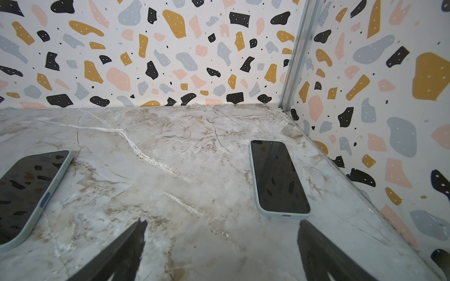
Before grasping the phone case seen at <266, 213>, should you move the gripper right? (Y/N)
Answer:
Y
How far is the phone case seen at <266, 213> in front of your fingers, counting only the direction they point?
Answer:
8.3 centimeters
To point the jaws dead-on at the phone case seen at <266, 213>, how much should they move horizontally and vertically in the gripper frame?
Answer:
right 6.1 centimeters, down 8.9 centimeters
